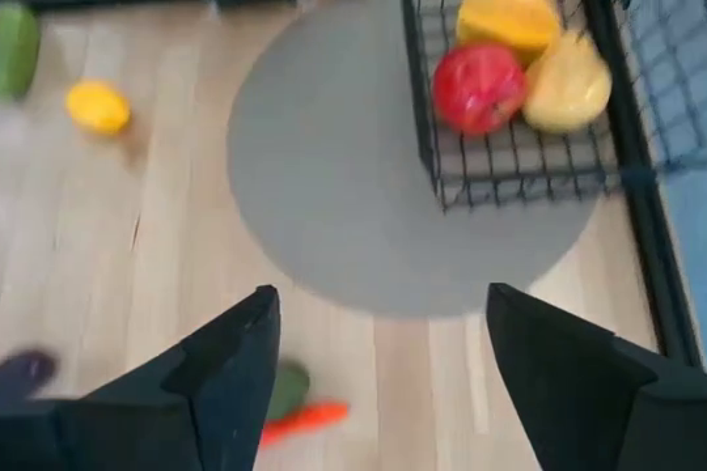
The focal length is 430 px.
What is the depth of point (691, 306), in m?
0.351
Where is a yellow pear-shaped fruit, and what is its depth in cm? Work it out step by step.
Position in the image: (94, 102)
Opposite edges: (87, 129), (109, 85)
Size in the image = √((109 - 87)² + (129 - 85)²) = 49 px
Actual size ≈ 5.0 cm
Depth = focal length × actual size / size in the image = 430 × 5.0 / 49 = 43.9 cm
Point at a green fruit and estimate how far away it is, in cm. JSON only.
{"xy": [13, 34], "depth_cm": 47.3}
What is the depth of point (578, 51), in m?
0.364
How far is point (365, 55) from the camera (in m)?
0.464
